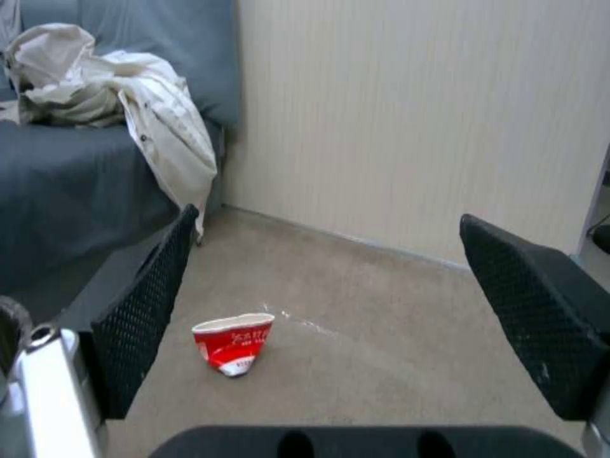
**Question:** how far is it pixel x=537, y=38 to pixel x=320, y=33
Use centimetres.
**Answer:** about 58.9 cm

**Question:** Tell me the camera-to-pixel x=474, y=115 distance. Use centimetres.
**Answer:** about 88.9 cm

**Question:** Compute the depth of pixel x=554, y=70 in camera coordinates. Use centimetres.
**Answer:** about 80.6 cm

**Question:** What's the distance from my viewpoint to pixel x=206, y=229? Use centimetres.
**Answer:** about 108.8 cm

